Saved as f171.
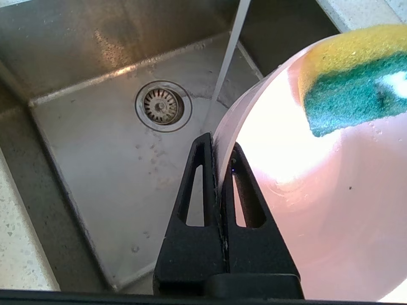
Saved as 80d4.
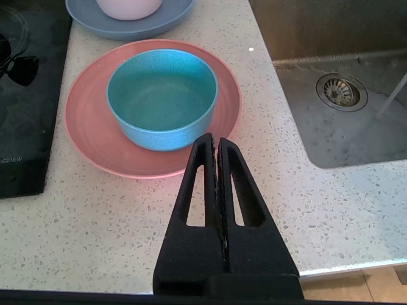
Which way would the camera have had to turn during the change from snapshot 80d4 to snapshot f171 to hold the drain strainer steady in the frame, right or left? left
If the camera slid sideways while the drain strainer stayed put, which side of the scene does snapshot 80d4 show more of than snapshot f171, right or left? left
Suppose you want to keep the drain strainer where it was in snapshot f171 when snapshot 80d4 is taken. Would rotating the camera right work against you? no
